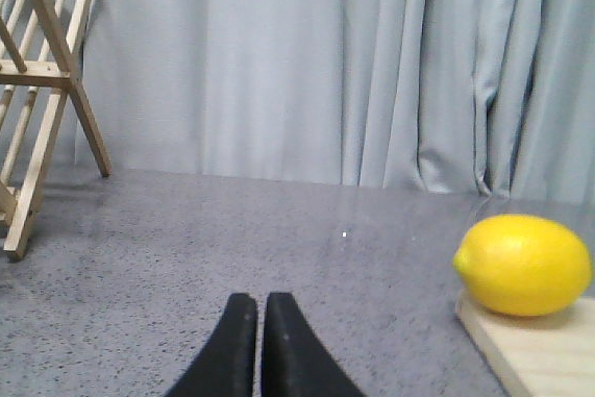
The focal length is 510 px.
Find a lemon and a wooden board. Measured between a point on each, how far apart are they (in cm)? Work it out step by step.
Lemon: at (522, 264), depth: about 32.1 cm
Wooden board: at (540, 355), depth: about 30.6 cm
Difference in the image plane: about 5.2 cm
Depth difference = 32.1 - 30.6 = 1.5 cm
Distance = sqrt(difference in the image plane^2 + depth difference^2) = sqrt(5.2^2 + 1.5^2) = 5.4 cm
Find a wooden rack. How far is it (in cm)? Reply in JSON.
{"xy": [15, 64], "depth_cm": 47.4}
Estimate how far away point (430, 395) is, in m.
0.29
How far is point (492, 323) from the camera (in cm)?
33.8
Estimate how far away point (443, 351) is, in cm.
33.6
